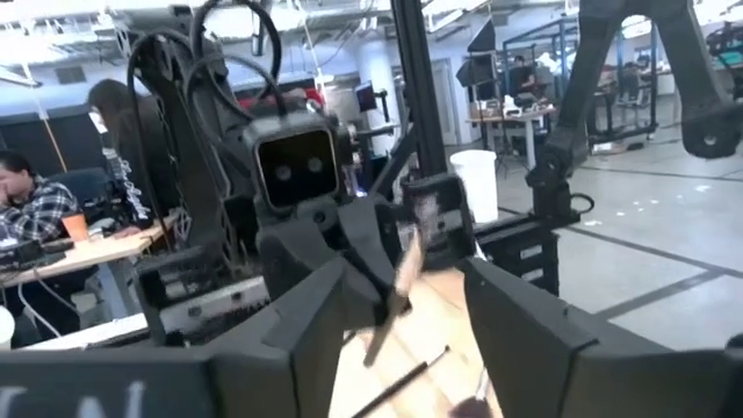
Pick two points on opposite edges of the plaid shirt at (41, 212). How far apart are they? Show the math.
True size ≈ 38.4 cm
Opposite edges: (14, 237), (67, 190)
Size in the image = √((67 − 14)² + (237 − 190)²) = 71 px
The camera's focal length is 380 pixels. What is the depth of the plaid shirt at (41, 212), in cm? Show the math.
Distance = focal length × true size / size in the image = 380 × 38.4 / 71 = 205.5 cm
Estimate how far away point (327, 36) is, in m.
4.275
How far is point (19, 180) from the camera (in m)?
2.035
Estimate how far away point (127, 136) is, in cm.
176.2
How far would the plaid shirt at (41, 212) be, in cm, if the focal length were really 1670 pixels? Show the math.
Distance = focal length × true size / size in the image = 1670 × 38.4 / 71 = 903.2 cm
